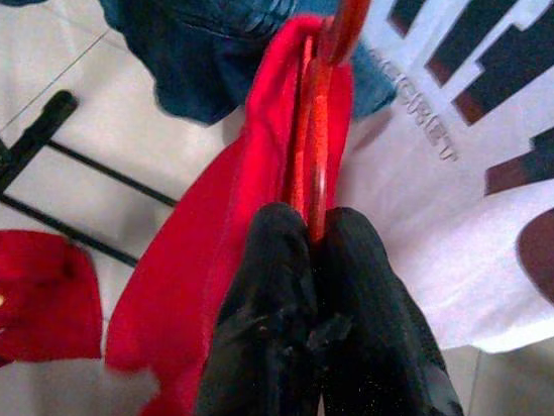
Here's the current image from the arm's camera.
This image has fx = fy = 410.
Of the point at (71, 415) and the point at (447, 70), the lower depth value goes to the point at (447, 70).
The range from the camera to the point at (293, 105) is 0.13m.
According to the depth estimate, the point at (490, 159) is 0.23m from the camera.
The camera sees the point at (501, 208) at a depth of 0.22m.
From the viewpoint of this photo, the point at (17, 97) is 0.86m away.
